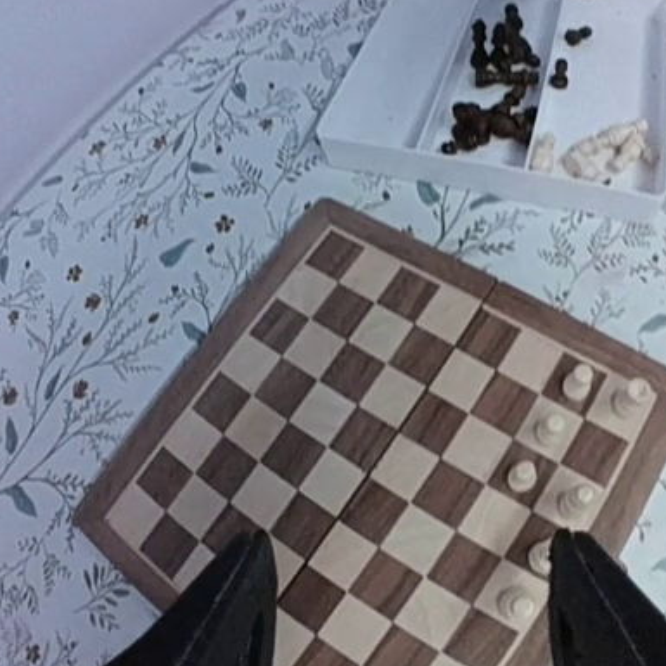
(1) Is the closest approach of the TCP's axis to the white partitioned tray at (386, 121) within 0.05 m?
A) Yes
B) No
Solution: A
